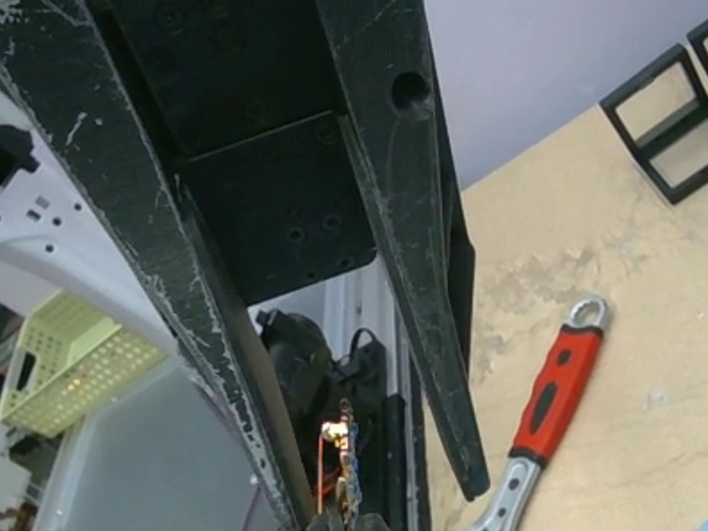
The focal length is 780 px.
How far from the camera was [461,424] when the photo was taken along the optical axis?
0.152m

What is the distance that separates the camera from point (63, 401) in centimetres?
107.3

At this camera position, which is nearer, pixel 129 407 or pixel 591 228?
pixel 591 228

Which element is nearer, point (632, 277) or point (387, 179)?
point (387, 179)

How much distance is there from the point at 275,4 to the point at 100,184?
52 millimetres

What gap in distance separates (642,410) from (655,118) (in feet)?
0.890

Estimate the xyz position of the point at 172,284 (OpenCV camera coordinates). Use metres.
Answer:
(-0.037, 0.004, 0.156)

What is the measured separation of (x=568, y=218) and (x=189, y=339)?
54.6 cm

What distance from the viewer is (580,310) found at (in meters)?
0.567

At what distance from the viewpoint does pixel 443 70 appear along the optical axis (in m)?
0.745

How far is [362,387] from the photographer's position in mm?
679

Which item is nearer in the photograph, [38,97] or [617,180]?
[38,97]

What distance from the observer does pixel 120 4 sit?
0.155 meters

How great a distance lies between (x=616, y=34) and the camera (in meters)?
0.713

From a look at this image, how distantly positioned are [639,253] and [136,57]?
0.486 metres

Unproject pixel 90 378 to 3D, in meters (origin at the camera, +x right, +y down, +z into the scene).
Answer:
(-0.359, 0.155, 1.046)

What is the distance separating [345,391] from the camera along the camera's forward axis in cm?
66.8
